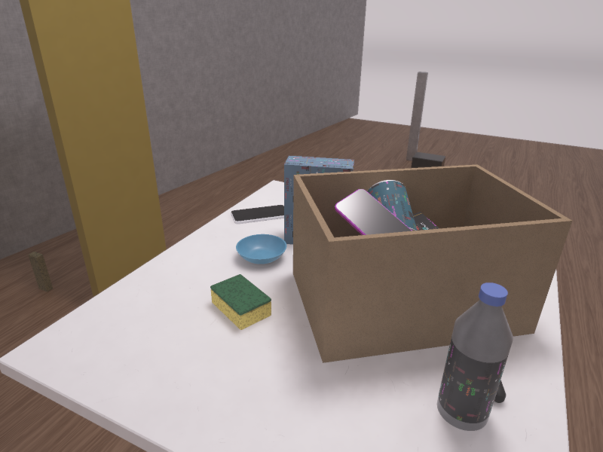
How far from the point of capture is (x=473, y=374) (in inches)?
21.14

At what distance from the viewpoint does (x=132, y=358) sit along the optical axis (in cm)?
68.8

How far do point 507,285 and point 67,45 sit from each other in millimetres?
1646

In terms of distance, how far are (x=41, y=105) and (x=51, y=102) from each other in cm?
104.3

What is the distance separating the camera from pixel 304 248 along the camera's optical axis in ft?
2.486

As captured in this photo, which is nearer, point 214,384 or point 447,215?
point 214,384

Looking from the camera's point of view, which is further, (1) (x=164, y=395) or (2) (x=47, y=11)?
(2) (x=47, y=11)

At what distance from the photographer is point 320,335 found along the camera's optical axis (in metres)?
0.684

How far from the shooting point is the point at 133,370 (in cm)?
66.5

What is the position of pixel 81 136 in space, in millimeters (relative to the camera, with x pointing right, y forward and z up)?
(-862, 1699, 350)

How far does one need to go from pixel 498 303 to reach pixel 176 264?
0.659 meters

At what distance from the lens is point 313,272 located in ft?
2.289

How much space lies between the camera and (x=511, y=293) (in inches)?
27.51

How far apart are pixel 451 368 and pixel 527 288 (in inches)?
9.27

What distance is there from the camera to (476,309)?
527 mm

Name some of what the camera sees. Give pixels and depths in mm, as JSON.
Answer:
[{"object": "phone", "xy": [258, 214], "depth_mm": 1144}, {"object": "bottle", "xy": [475, 361], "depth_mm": 528}, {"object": "bowl", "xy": [261, 248], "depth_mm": 992}, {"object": "sponge", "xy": [240, 301], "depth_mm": 760}]

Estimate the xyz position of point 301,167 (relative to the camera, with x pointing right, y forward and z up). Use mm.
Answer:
(1, 929, 125)

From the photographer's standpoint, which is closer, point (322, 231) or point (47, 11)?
point (322, 231)
